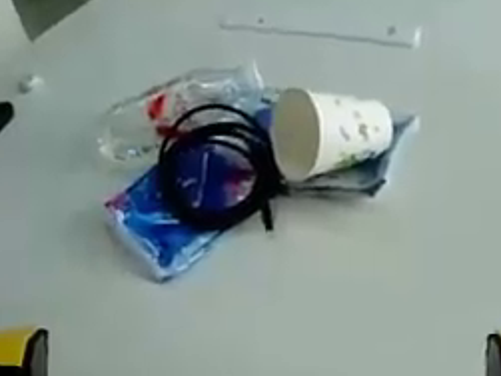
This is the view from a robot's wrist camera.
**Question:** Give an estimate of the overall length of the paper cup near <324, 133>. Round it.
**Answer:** ~4 inches

